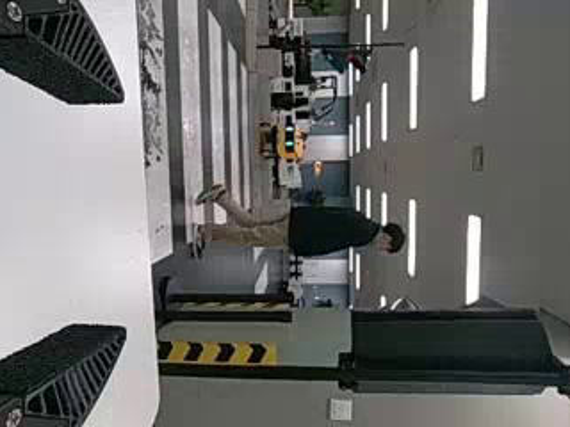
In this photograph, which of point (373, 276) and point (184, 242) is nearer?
point (184, 242)

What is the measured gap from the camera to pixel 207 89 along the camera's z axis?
3.80 metres

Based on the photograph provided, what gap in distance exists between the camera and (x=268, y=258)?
29.241ft

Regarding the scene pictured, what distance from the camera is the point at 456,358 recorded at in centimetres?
147.5

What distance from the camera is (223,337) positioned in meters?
2.38

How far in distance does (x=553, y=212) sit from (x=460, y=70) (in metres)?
2.27

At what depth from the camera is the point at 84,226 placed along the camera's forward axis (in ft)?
1.43

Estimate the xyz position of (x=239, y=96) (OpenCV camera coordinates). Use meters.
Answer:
(-0.647, -1.648, 5.429)

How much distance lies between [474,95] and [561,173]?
1.54 metres

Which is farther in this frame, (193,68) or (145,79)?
(193,68)

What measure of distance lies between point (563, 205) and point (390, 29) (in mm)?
6330

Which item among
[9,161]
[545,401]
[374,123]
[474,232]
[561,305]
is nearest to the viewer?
[9,161]

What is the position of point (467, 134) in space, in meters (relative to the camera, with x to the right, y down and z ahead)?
(1.946, -0.849, 4.206)

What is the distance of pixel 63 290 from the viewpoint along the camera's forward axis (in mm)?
394

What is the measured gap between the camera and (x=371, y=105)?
29.780ft

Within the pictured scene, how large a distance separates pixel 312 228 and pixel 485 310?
2.49 metres

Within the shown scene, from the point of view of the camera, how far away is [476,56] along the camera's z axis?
3859mm

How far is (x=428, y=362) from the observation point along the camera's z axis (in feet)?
4.85

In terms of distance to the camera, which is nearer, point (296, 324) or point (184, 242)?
point (296, 324)

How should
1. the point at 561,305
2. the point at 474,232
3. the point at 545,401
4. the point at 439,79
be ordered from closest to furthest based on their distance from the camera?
the point at 545,401 < the point at 561,305 < the point at 474,232 < the point at 439,79

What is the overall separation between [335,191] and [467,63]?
19.751 ft

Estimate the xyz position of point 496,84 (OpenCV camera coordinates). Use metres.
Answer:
(1.898, -1.166, 3.547)

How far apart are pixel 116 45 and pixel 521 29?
3.60 meters
